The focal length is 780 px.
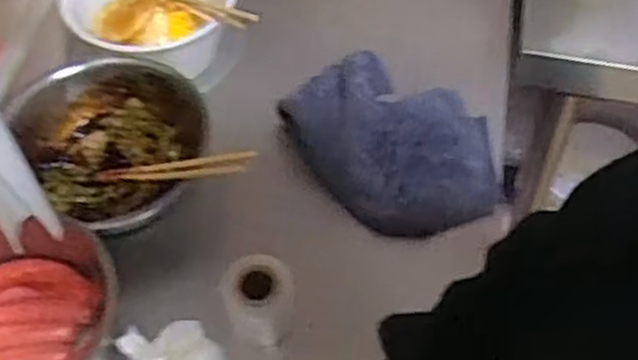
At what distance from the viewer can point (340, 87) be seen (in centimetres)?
74.7

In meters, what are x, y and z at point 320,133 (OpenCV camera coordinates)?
(0.002, -0.043, 0.722)

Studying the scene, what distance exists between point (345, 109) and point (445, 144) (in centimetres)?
10.3

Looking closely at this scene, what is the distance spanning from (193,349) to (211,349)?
0.01 m

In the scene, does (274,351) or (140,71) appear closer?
(274,351)

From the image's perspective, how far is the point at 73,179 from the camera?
732mm

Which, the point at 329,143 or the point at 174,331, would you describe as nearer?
the point at 174,331

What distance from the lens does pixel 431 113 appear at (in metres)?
0.76

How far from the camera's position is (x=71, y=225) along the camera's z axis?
2.099 ft

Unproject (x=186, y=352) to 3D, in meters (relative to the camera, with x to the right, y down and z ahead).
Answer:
(-0.104, 0.137, 0.643)

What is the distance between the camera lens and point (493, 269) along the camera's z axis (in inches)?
18.31

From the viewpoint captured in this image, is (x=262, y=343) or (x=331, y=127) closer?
(x=262, y=343)

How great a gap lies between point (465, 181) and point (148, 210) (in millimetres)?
286

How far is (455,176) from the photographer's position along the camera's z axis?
2.387 ft

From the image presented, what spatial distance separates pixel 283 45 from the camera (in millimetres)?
1164

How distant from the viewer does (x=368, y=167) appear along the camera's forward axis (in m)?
0.72

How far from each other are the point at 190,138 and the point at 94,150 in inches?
3.46

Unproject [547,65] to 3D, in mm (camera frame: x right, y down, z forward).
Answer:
(259, -130, 856)

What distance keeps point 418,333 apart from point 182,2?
0.48 meters

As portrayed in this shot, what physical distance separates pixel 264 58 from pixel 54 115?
46.3 cm

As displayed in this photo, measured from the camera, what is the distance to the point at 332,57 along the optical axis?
1.19 metres
